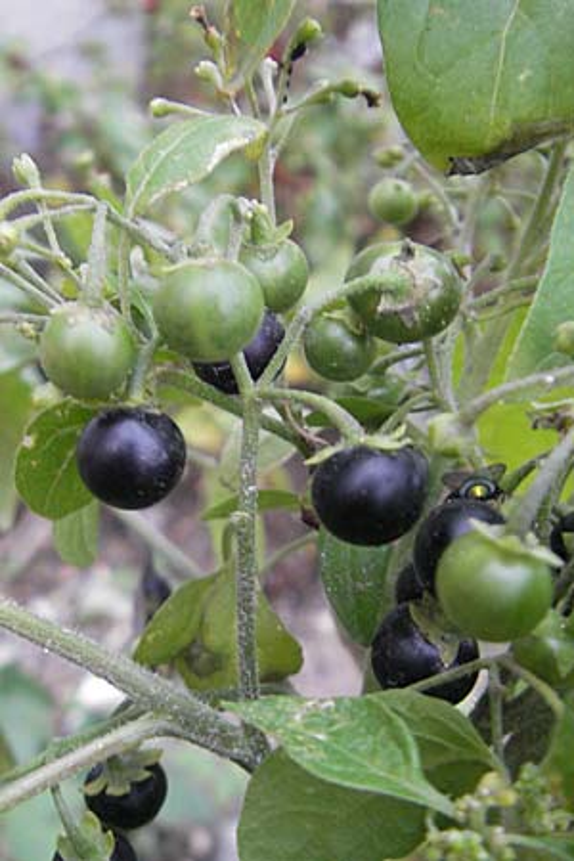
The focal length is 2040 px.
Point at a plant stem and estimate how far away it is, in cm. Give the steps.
Location: (513, 272)
Edges: (467, 398), (565, 142)
Span in pixels = √((565 - 467)² + (398 - 142)²) = 274 px
Physical span ≈ 2.6 cm
Depth = focal length · physical span / span in pixels = 2040 · 2.6 / 274 = 19.4 cm
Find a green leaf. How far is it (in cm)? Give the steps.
Location: (349, 745)
Edges: (228, 705), (450, 804)
Span in pixels = √((450 - 228)² + (804 - 705)²) = 243 px
Physical span ≈ 1.6 cm
Depth = focal length · physical span / span in pixels = 2040 · 1.6 / 243 = 13.4 cm
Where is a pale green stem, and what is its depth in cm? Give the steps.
Location: (226, 402)
Edges: (159, 372), (305, 446)
Span in pixels = √((305 - 159)² + (446 - 372)²) = 164 px
Physical span ≈ 1.3 cm
Depth = focal length · physical span / span in pixels = 2040 · 1.3 / 164 = 16.2 cm
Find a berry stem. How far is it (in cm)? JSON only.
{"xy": [318, 404], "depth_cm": 15.0}
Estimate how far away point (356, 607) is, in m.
0.175
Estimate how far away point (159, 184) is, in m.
0.150
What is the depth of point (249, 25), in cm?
16.6
